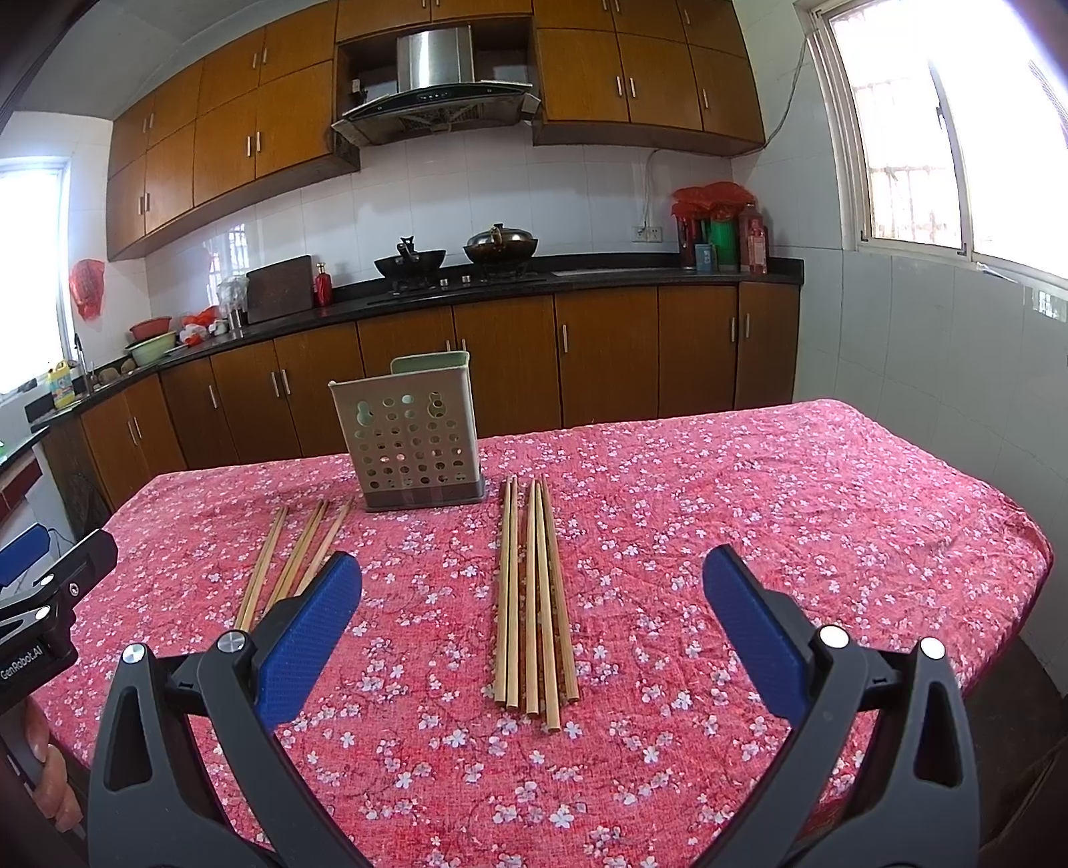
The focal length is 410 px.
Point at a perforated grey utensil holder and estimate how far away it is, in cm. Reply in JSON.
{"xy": [409, 420], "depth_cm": 36.9}
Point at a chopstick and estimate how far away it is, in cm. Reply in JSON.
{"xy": [547, 499], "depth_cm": 40.2}
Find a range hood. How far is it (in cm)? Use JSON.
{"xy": [439, 95], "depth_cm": 120.7}
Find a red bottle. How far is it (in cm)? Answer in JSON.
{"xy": [324, 290], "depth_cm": 178.7}
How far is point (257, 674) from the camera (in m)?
0.06
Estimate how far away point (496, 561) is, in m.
0.33
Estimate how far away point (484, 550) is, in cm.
34.0
